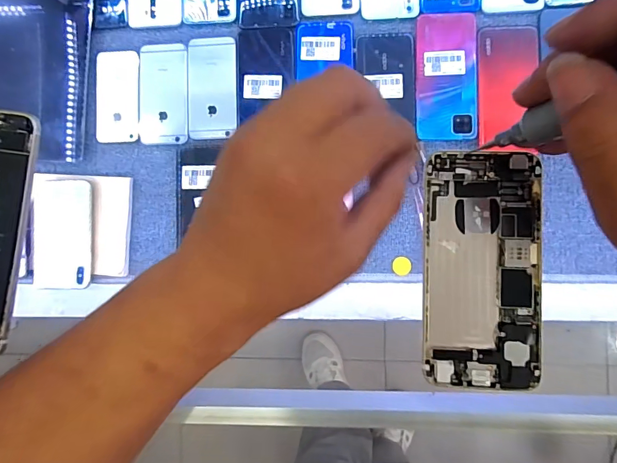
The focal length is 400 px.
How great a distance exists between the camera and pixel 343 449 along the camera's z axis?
36.27 inches

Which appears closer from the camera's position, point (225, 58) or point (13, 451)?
point (13, 451)

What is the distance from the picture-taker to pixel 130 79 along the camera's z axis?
52.6cm

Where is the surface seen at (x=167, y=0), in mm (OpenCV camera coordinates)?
(-187, -308, 515)

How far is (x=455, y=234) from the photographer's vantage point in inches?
9.46

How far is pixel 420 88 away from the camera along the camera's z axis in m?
0.494

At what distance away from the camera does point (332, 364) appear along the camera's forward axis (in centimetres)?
111.6

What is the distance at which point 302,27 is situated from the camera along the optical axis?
0.505 metres

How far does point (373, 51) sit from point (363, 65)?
0.069 feet

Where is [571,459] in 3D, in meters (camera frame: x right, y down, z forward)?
(0.694, 0.596, 1.114)

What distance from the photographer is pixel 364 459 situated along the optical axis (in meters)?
0.941

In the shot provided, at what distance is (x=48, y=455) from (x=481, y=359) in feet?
0.749

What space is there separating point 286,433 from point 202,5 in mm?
1002

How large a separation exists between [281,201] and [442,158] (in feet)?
0.398

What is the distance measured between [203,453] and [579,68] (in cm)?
119.8

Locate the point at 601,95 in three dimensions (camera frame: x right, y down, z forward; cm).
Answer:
(10.3, -4.8, 13.7)

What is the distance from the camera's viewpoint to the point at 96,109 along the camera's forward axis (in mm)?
533

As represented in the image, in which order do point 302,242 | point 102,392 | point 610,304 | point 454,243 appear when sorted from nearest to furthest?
point 302,242 → point 102,392 → point 454,243 → point 610,304

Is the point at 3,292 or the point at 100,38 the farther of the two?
the point at 100,38

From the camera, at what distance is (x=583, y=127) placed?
142 millimetres

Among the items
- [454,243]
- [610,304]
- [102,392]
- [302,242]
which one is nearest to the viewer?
[302,242]

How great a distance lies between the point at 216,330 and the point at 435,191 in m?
0.145

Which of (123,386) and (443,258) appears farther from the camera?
(443,258)
